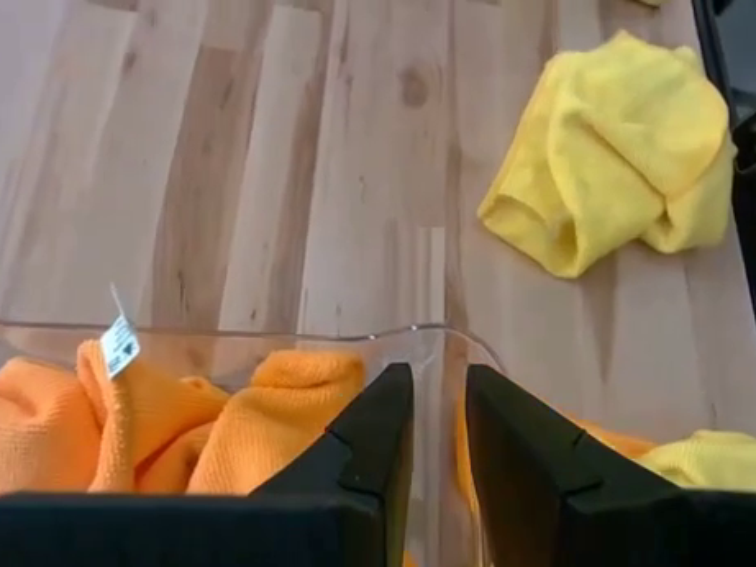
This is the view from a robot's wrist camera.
### Can you tell me if the yellow towel near (612, 179) is too wide for a gripper that opens to 40 cm? True or false?
false

### To get to the orange cloth near (61, 431), what vertical direction in the photo does the yellow towel near (612, 179) need to move in?
down

### If the yellow towel near (612, 179) stays put, which way does the orange cloth near (61, 431) go to reach it, right or left?
right

### The orange cloth near (61, 431) doesn't move, so does the yellow towel near (612, 179) have to travel farther from the camera or closer to the camera to get to it?
closer

